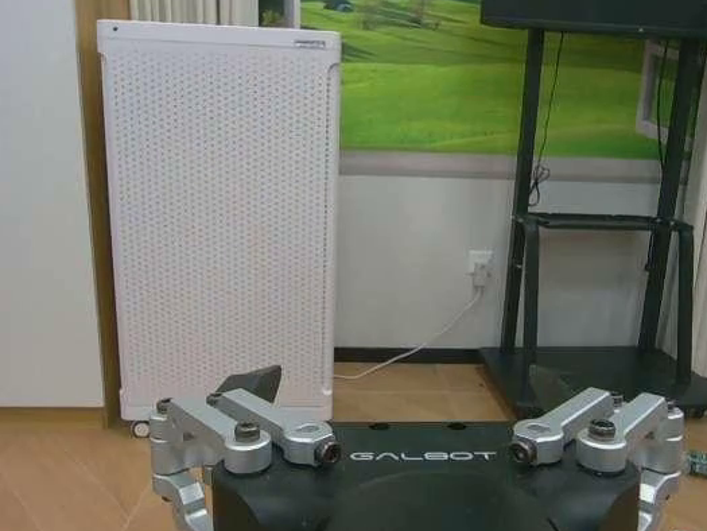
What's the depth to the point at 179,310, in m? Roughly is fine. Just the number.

1.38

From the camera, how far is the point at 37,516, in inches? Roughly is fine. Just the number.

47

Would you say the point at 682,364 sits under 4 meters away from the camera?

Yes.

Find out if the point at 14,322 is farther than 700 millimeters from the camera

Yes.

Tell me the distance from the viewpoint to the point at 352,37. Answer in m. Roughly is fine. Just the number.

1.71

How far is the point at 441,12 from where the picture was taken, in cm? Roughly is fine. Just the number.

169

